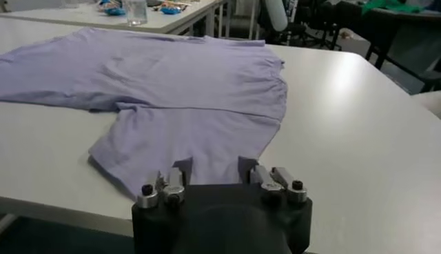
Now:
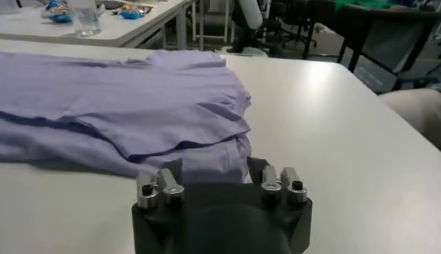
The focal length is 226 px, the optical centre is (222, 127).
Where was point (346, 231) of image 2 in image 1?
[344, 143]
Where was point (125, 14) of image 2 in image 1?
[165, 9]
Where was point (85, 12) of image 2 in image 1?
[138, 5]
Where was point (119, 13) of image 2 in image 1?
[159, 9]
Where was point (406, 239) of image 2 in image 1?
[387, 150]
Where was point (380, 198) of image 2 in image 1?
[373, 131]
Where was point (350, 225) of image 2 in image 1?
[347, 141]
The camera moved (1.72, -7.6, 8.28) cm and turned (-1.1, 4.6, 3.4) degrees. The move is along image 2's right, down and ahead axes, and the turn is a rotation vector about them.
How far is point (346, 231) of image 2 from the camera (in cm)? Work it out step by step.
Match in image 1: (344, 143)
Lens distortion: small
Without the rotation = (344, 143) rotated by (1.1, -4.6, -3.4) degrees = (322, 132)
Shift in y = 132 − 231 = -99 px
Pixels from centre = 132 − 127 = 5 px
Depth = (focal length × move down − pixels from centre × move ahead) ÷ shift = (226 × (-7.6) − 5 × 8.28) ÷ (-99) = (-1717.6 − 41.4) ÷ (-99) = -1759 ÷ (-99) = 17.8 cm
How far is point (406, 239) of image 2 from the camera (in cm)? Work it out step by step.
Match in image 1: (387, 150)
Lens distortion: small
Without the rotation = (387, 150) rotated by (1.1, -4.6, -3.4) degrees = (361, 136)
Shift in y = 136 − 239 = -103 px
Pixels from centre = 136 − 127 = 9 px
Depth = (focal length × move down − pixels from centre × move ahead) ÷ shift = (226 × (-7.6) − 9 × 8.28) ÷ (-103) = (-1717.6 − 74.52) ÷ (-103) = -1792.12 ÷ (-103) = 17.4 cm
